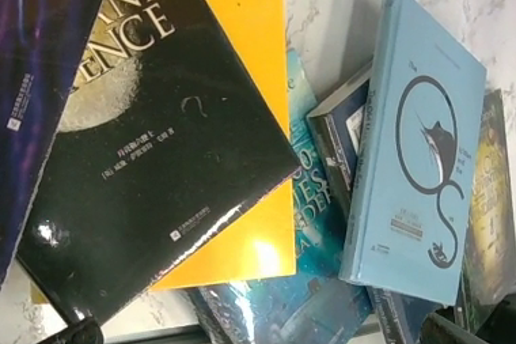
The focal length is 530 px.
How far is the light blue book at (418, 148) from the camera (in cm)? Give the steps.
True span ≈ 21.2 cm
Edges: (397, 291), (438, 25)
Span in the image = √((438 - 397)² + (291 - 25)²) = 269 px
Distance = focal length × true span / span in the image = 530 × 21.2 / 269 = 41.8 cm
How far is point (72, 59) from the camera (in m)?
0.229
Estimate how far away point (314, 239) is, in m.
0.387
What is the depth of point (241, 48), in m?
0.302
